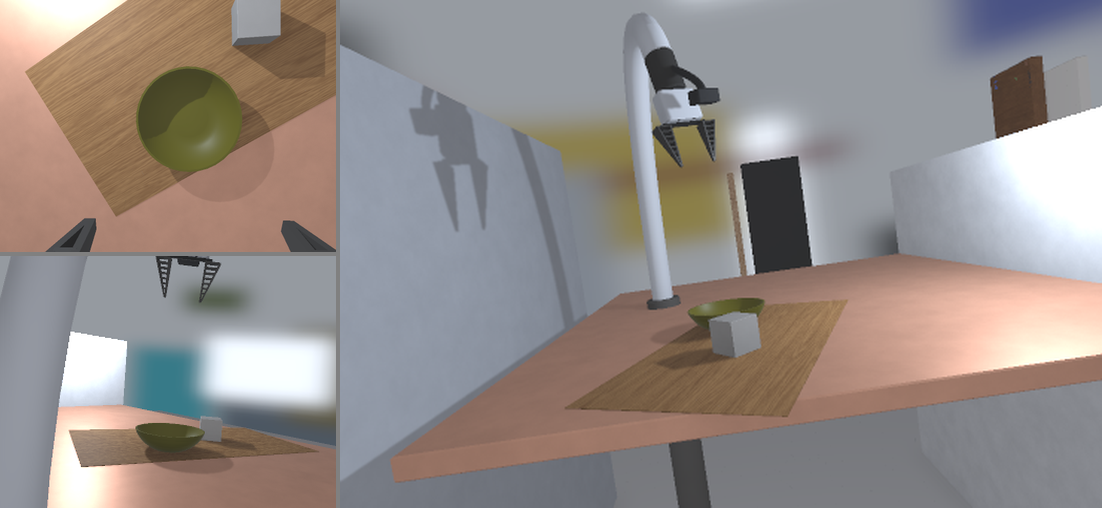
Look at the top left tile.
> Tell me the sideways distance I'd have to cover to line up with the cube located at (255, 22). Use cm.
right by 10.4 centimeters
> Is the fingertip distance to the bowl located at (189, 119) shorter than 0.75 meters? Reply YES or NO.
YES
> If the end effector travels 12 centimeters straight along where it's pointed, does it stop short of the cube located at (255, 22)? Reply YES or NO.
YES
